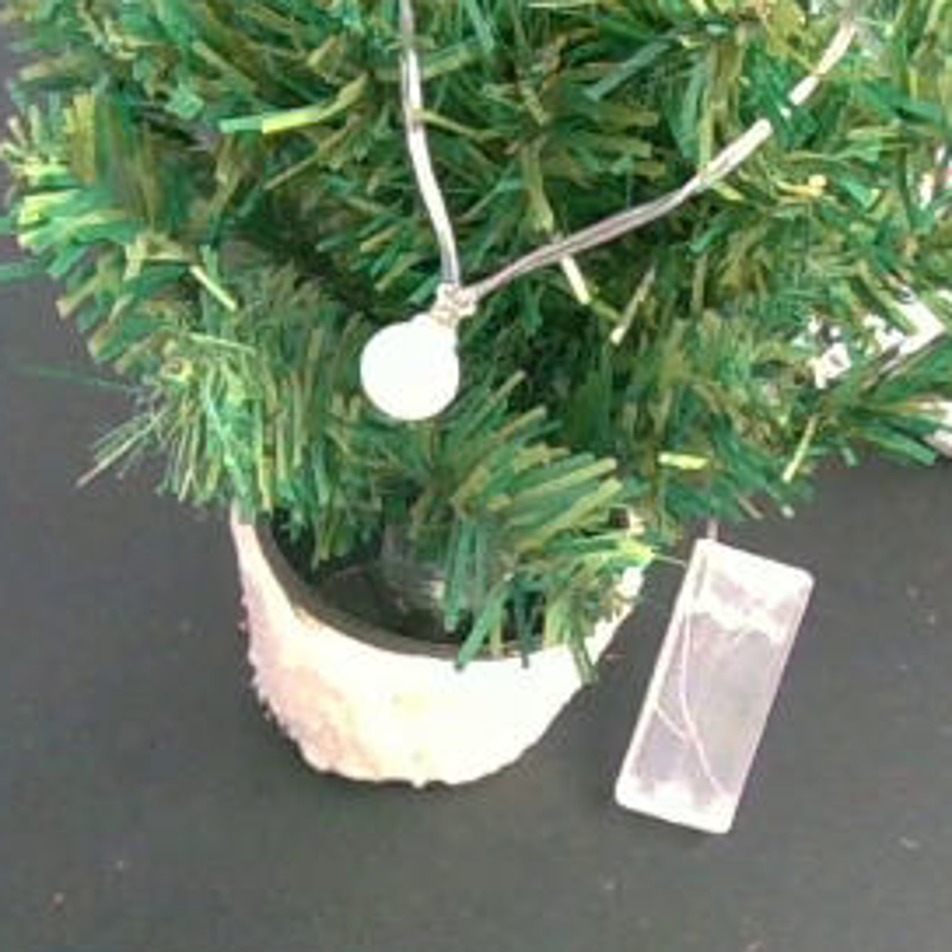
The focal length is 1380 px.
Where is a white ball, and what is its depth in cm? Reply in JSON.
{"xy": [411, 365], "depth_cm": 21.7}
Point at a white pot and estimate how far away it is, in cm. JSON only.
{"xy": [379, 708], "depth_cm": 33.4}
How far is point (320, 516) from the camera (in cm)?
24.8
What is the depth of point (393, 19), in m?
0.19
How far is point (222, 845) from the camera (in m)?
0.35
